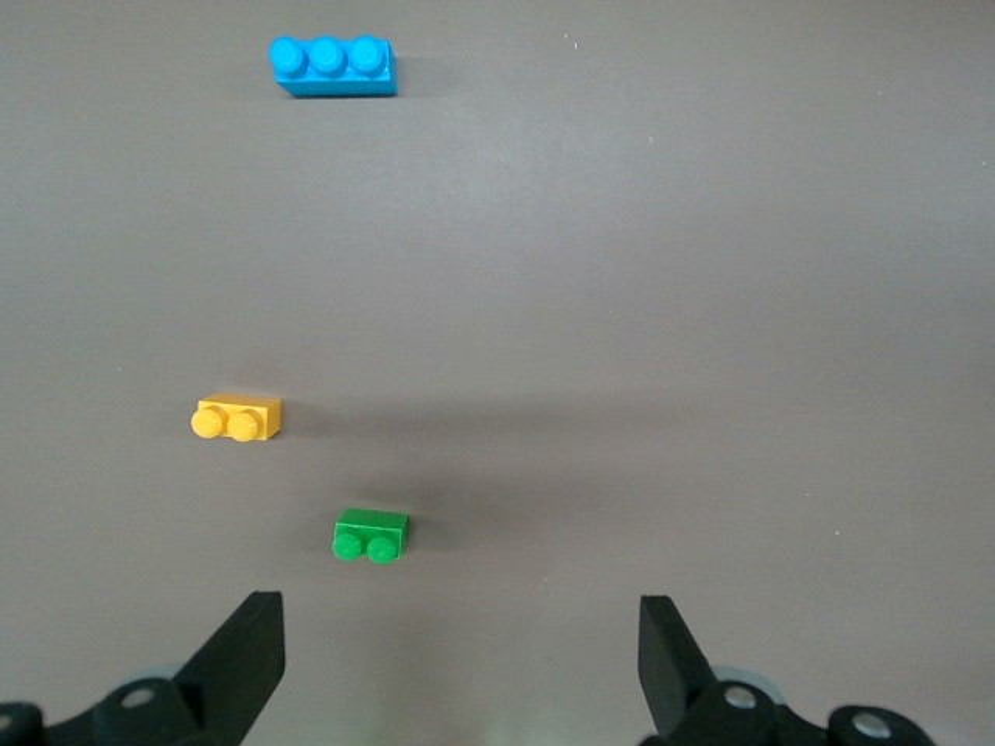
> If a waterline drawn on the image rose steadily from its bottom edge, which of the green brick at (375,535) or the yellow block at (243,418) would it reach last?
the yellow block
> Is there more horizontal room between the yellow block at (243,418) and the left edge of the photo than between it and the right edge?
no
